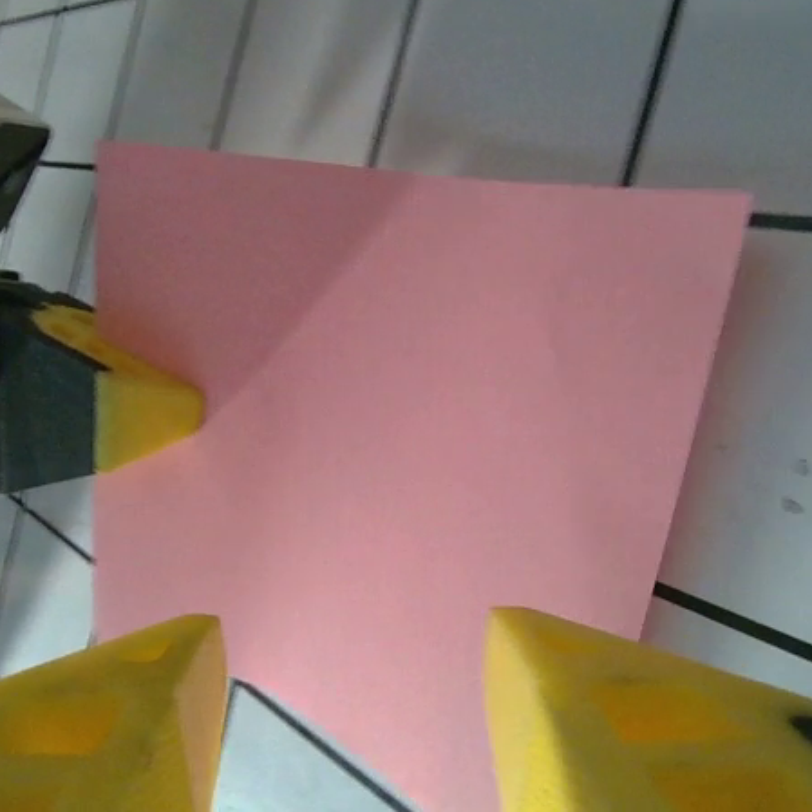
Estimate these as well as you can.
The Euclidean distance from the gripper fingertips to the pink paper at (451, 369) is 13.1 cm.
